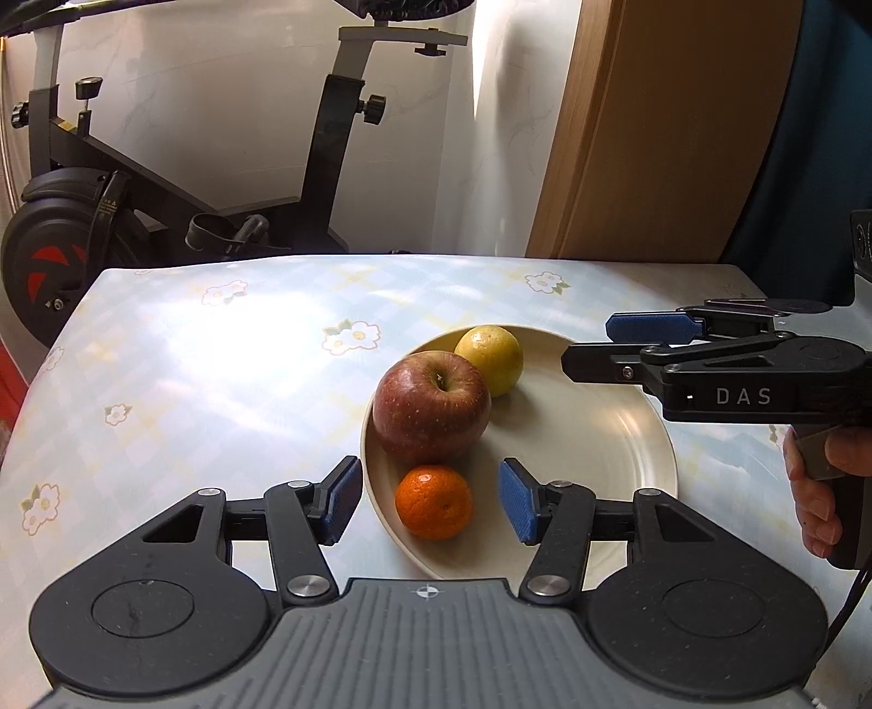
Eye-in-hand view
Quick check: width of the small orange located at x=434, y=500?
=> About 0.038 m.
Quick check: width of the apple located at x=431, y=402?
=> About 0.063 m.
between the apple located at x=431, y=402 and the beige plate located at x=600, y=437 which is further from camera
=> It would be the beige plate.
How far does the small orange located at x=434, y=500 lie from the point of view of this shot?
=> Roughly 0.188 m.
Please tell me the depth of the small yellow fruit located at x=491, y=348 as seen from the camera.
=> That's 0.249 m.
